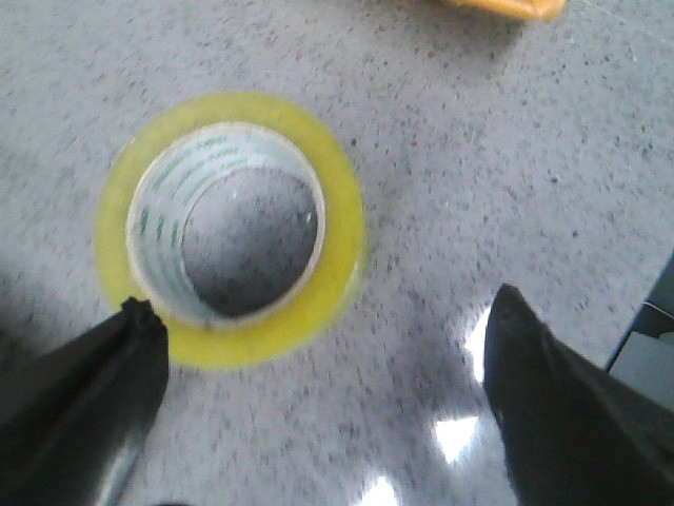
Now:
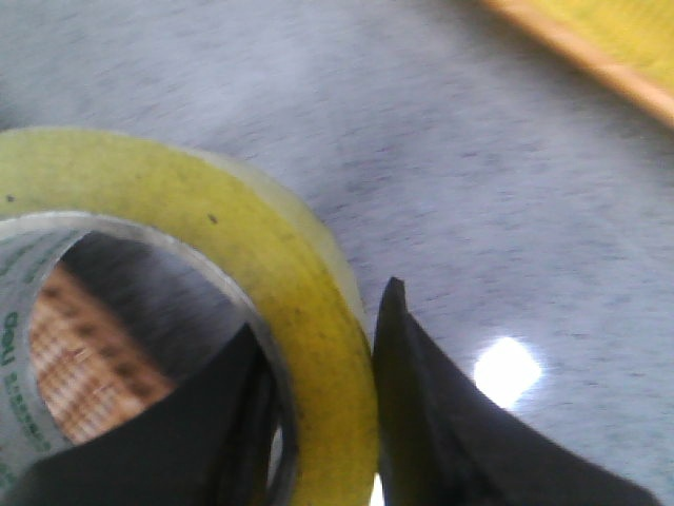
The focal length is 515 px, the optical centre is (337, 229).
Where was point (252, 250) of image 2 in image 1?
moved
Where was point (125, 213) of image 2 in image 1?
moved
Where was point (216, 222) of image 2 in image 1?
moved
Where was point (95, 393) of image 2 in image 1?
out of view
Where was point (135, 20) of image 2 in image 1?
out of view
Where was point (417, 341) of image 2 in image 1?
on the gripper
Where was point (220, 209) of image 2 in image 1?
moved
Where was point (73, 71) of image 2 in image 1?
out of view
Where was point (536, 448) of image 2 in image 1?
on the gripper
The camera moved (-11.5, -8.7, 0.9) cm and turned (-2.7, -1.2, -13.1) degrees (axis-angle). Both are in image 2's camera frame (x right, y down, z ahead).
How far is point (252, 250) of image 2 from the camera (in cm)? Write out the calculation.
In image 1: it moved, so can't triangulate
Depth ≈ 9.0 cm
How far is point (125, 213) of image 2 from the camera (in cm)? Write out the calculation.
In image 1: it moved, so can't triangulate
Depth ≈ 8.8 cm
